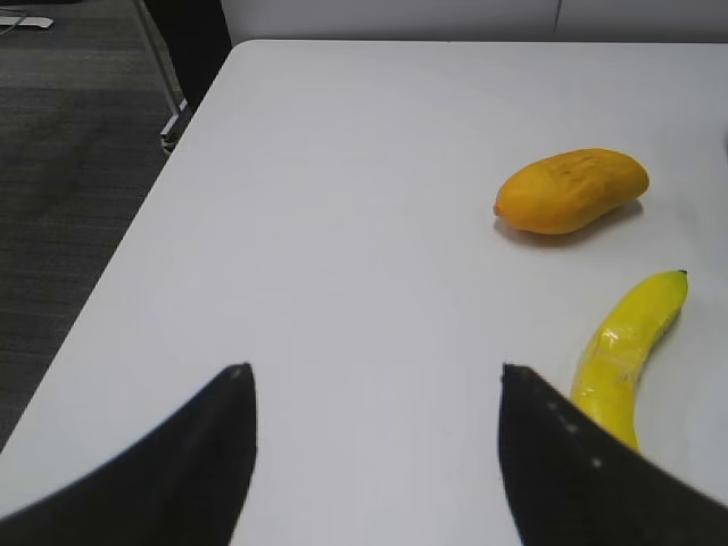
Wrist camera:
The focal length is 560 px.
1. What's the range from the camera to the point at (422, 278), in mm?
425 millimeters or so.
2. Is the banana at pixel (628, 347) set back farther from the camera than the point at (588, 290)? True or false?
False.
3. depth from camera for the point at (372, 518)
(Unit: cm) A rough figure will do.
31 centimeters.
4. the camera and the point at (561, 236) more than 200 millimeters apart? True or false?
True.
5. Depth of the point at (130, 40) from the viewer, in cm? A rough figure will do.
Looks like 213 centimeters.
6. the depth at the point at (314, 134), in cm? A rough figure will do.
55 centimeters from the camera.
